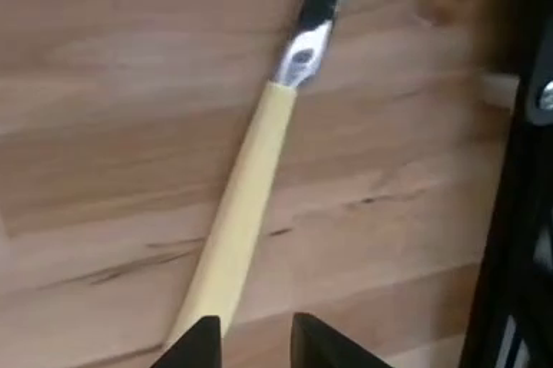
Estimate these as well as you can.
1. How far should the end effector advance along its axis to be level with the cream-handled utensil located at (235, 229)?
0.059 m.
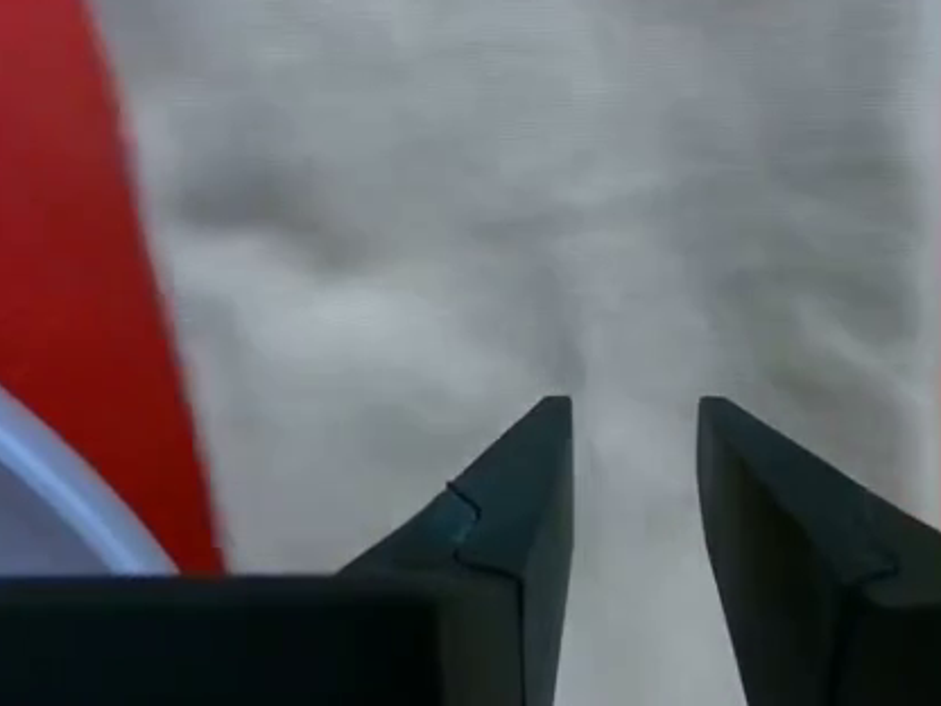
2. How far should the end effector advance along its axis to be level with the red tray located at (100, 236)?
0.017 m.
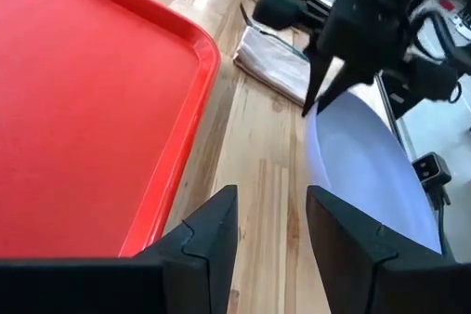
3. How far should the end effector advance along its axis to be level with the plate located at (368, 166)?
0.278 m.
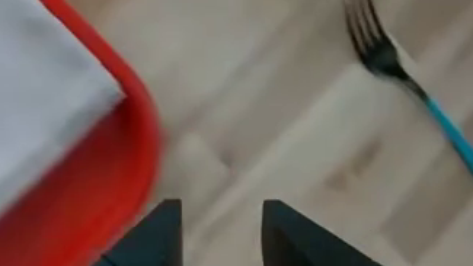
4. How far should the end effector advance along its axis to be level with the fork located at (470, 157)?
0.211 m.
